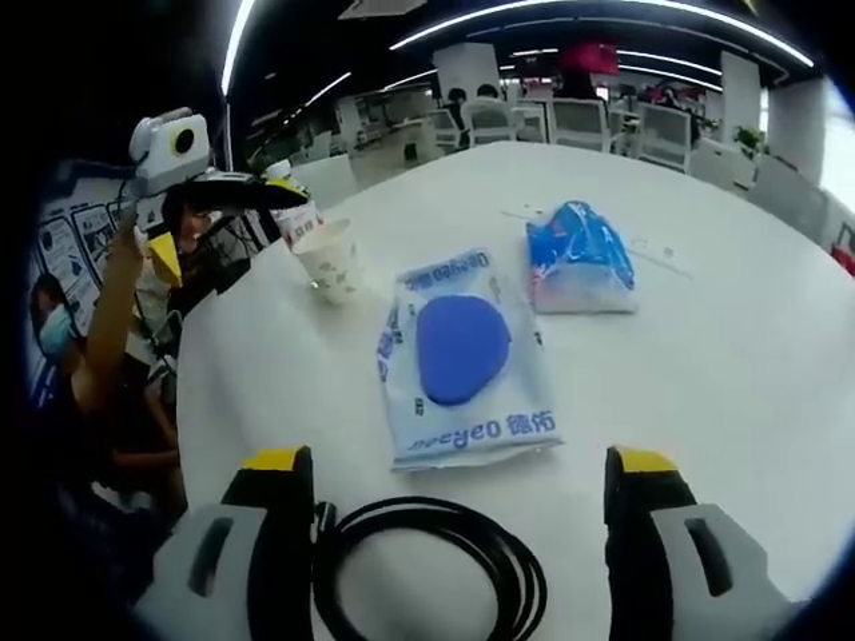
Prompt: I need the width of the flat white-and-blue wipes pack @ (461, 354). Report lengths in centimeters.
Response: 12.6 cm

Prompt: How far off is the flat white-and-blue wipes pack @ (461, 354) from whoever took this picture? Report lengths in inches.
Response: 8.4 in

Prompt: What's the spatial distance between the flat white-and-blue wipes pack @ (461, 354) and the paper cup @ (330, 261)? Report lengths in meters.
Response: 0.166 m

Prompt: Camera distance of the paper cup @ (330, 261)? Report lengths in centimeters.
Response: 26.2 cm

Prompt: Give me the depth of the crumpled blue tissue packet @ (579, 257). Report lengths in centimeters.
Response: 21.4 cm

